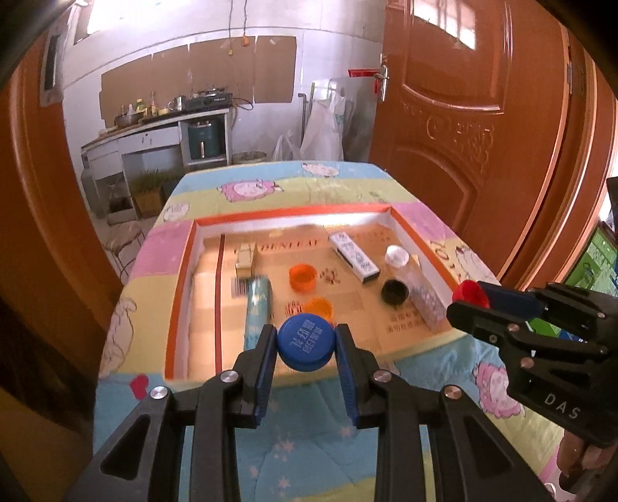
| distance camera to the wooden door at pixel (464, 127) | 19.3 inches |
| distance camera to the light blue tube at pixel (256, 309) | 8.5 inches |
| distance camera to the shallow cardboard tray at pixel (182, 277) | 8.9 inches |
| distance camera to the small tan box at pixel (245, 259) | 9.8 inches |
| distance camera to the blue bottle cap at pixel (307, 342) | 4.3 inches |
